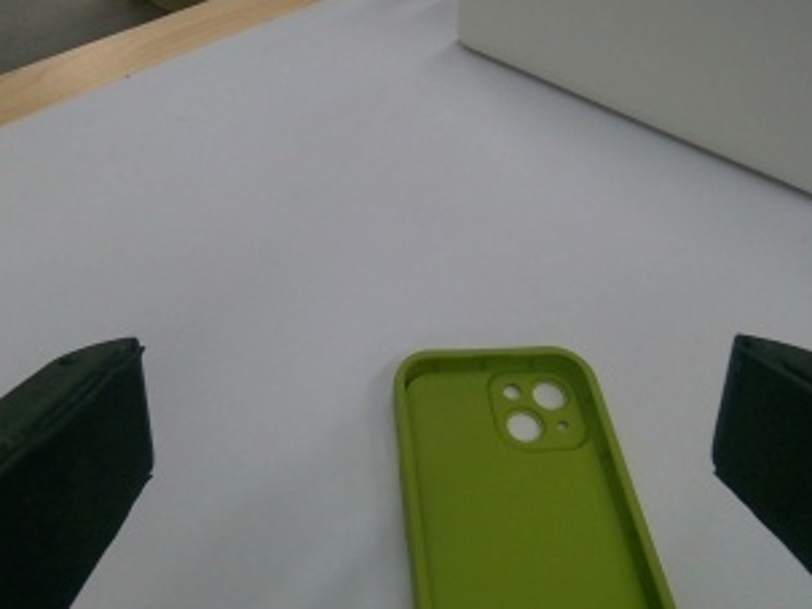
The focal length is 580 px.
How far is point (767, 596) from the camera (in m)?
0.181
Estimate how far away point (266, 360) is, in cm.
23.2
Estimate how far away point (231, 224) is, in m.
0.280
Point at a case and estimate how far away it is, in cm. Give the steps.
Position in the image: (526, 524)
Edge pixels: (406, 511), (633, 489)
Size in pixels = sqrt((633 - 406)**2 + (511 - 489)**2) = 228 px
True size ~ 7.6 cm
Depth = focal length * true size / size in pixels = 580 * 7.6 / 228 = 19.3 cm
